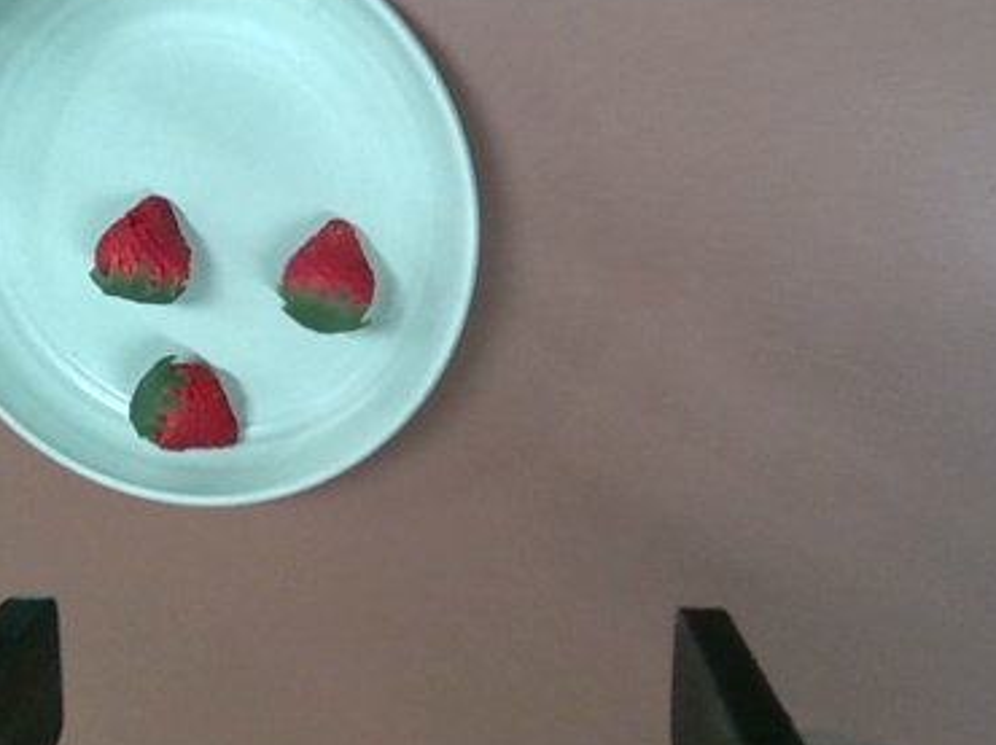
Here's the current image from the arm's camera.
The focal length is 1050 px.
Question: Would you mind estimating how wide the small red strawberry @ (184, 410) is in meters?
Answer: 0.032 metres.

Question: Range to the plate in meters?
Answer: 0.350 metres.

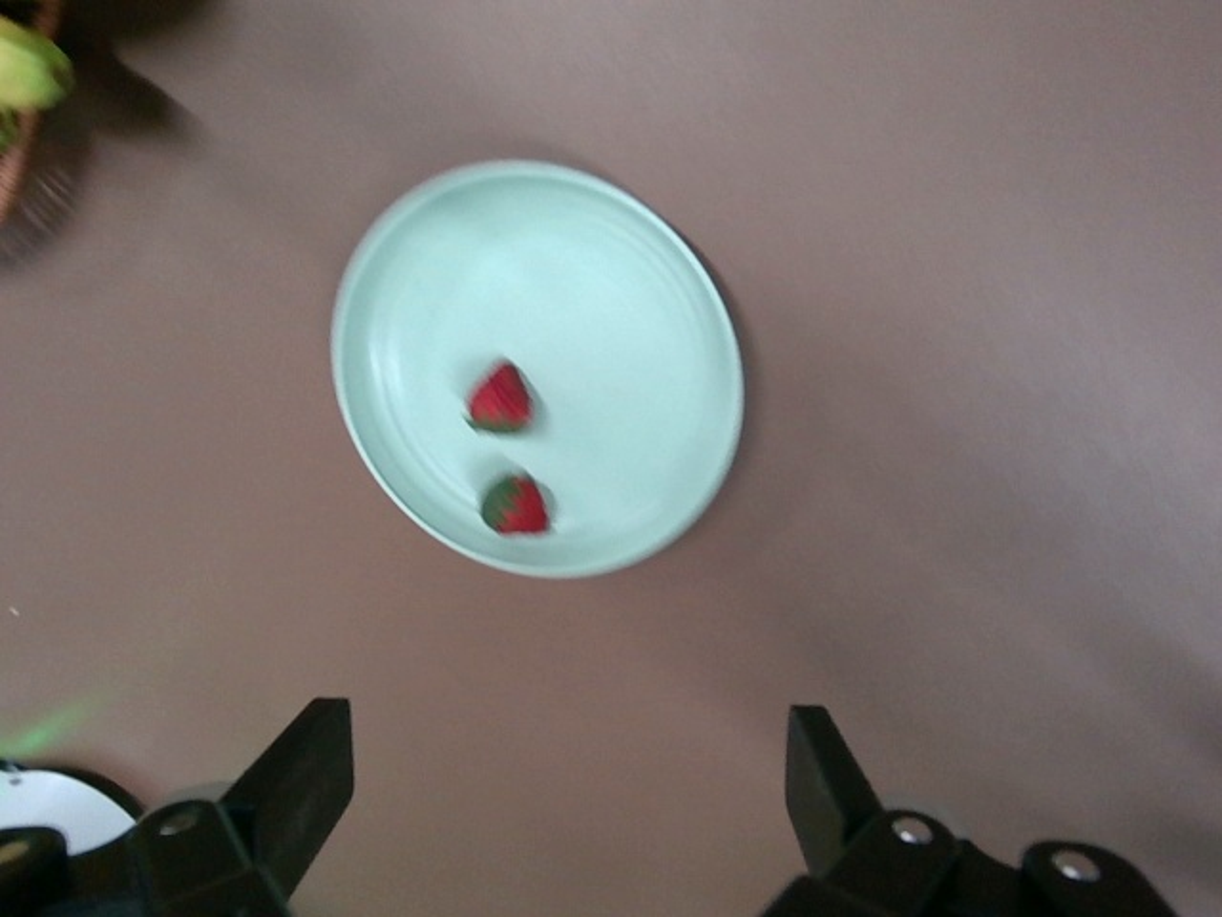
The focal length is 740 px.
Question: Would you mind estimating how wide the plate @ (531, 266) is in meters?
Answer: 0.200 metres.

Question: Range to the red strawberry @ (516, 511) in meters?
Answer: 0.372 metres.

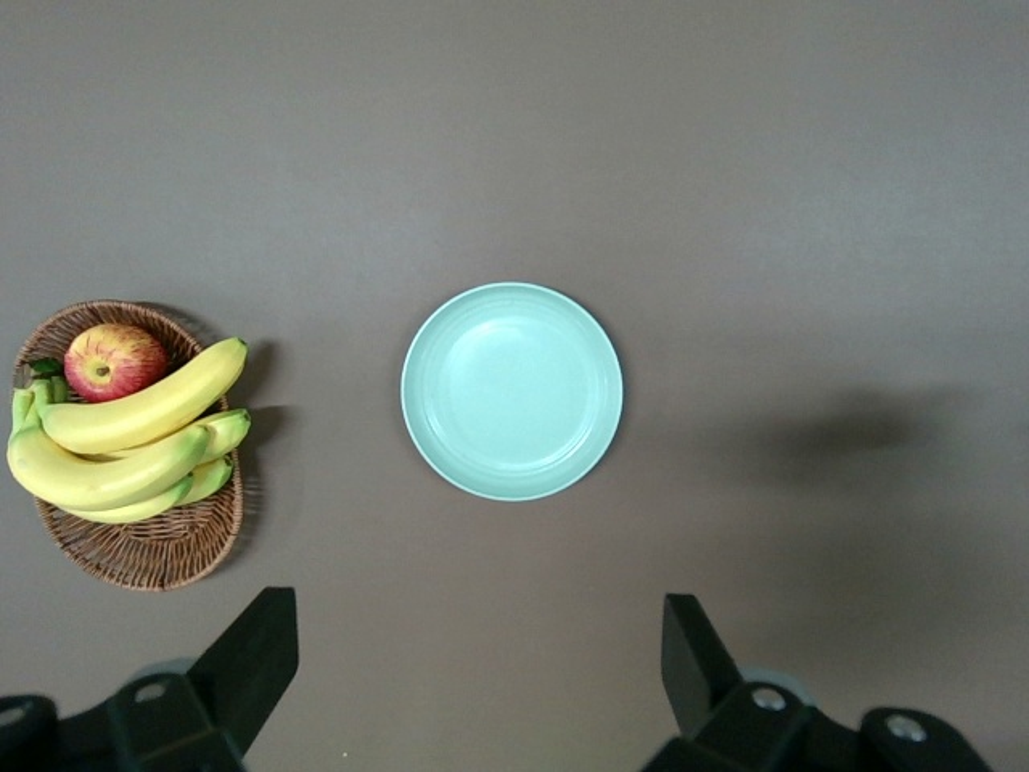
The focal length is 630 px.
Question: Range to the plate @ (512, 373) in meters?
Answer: 0.575 metres.

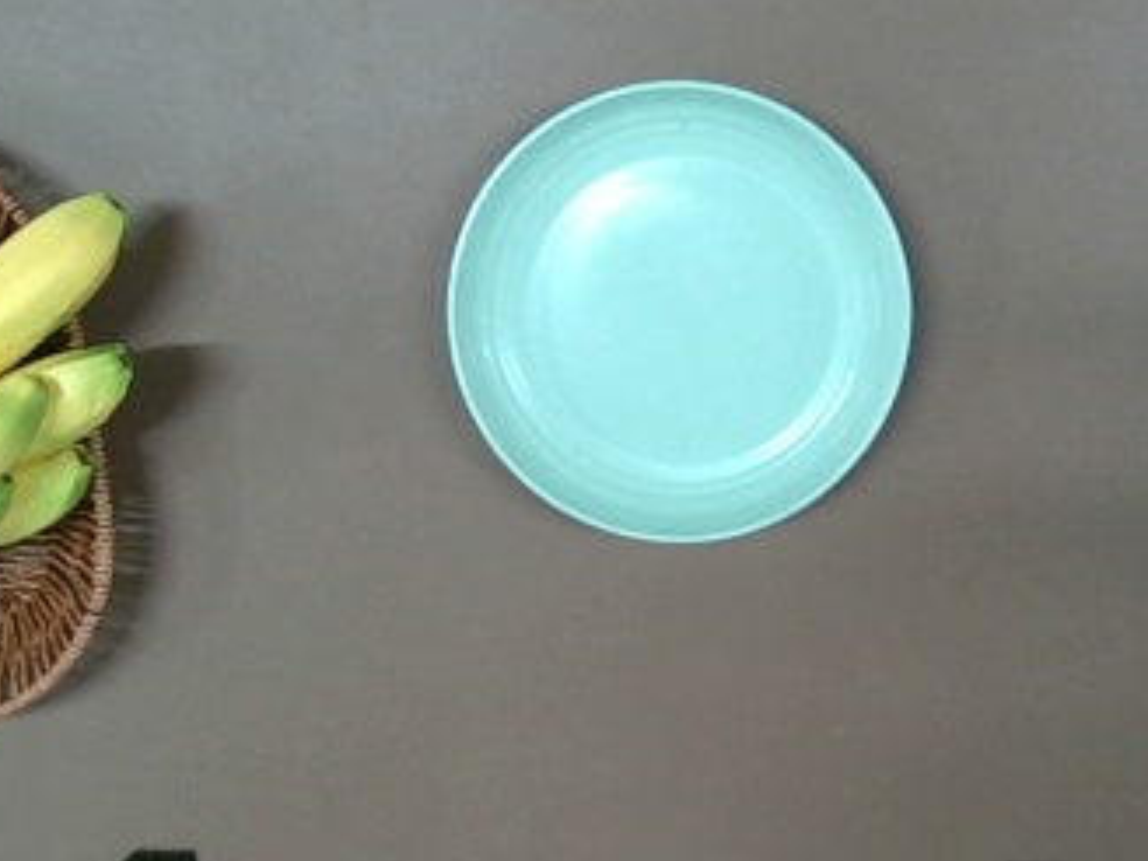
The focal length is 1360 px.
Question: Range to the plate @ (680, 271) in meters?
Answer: 0.597 metres.

